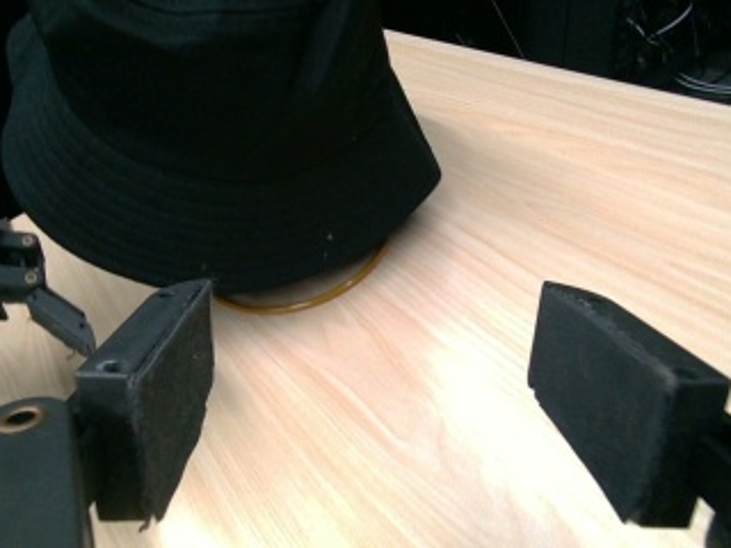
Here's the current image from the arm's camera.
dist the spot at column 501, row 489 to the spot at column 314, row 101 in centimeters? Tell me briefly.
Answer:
Roughly 20.5 centimeters.
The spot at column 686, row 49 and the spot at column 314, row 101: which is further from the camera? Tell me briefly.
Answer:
The spot at column 686, row 49, by depth.
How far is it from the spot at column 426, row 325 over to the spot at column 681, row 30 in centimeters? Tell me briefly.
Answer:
Roughly 161.7 centimeters.
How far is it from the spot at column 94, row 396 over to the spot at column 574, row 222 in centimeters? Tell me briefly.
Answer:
That's roughly 34.4 centimeters.
